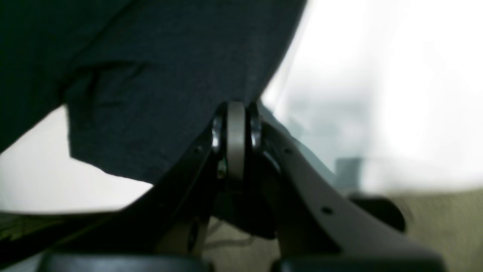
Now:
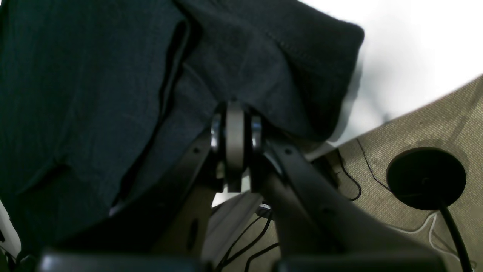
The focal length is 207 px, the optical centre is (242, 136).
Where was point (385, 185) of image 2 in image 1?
hidden
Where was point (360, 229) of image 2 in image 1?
on the gripper
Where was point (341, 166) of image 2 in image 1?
hidden
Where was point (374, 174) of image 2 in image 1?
hidden
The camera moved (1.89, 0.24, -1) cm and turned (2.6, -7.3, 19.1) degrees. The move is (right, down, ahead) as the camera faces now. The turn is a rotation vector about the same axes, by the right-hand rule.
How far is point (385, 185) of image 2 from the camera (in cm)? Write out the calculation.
Same point in image 1: hidden, so can't triangulate
Depth ≈ 71.4 cm
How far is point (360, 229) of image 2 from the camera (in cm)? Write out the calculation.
Same point in image 1: it moves with the camera, so can't triangulate
Depth ≈ 5.1 cm
